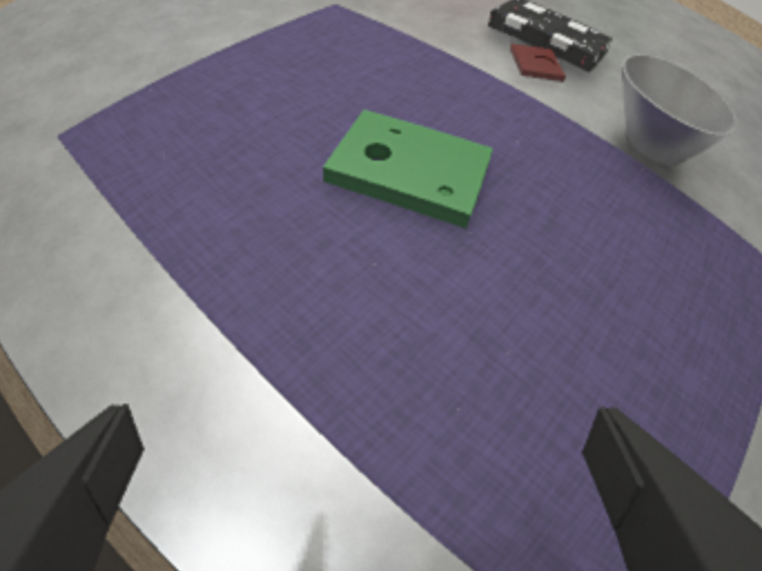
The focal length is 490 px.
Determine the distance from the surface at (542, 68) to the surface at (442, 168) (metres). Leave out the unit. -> 0.244
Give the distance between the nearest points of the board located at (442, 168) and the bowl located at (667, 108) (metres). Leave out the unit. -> 0.156
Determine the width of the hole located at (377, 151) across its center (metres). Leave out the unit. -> 0.022
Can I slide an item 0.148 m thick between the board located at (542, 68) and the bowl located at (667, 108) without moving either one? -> nope
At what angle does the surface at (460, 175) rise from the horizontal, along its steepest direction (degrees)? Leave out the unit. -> 0
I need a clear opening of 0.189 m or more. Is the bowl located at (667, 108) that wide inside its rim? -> nope
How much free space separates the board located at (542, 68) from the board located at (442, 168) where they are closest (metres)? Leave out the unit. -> 0.172
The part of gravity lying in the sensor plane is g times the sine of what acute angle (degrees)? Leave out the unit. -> 35
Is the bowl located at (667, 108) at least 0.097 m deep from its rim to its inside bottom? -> nope
